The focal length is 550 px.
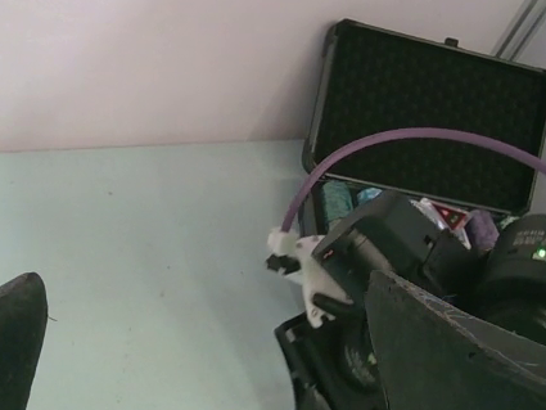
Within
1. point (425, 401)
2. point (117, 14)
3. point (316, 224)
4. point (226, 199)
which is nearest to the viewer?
point (425, 401)

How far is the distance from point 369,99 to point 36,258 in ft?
1.542

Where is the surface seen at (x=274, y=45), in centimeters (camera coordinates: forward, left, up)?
(75.1, 0.0, 21.3)

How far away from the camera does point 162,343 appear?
0.558m

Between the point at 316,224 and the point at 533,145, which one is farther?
the point at 533,145

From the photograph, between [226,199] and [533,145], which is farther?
[533,145]

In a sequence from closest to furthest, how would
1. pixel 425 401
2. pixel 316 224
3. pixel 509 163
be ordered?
pixel 425 401 < pixel 316 224 < pixel 509 163

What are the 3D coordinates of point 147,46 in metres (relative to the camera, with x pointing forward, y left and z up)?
(0.668, 0.155, 0.194)

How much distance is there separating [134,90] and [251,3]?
183 mm

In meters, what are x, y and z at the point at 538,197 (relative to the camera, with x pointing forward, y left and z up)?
(0.909, -0.411, 0.011)

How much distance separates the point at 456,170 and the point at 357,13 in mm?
257

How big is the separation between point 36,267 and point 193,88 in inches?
12.52

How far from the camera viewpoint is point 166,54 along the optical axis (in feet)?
2.256

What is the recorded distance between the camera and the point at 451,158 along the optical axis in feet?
2.639

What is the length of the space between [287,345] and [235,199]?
33.5 centimetres

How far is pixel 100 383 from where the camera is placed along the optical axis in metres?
0.505

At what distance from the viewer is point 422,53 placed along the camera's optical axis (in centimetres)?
76.9

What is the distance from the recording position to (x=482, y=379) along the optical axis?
3.58 inches

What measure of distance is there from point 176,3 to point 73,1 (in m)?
0.120

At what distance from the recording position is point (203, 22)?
680 millimetres

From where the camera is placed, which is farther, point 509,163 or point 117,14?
point 509,163

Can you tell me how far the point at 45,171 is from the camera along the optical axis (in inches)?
26.40

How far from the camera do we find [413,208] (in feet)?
1.176
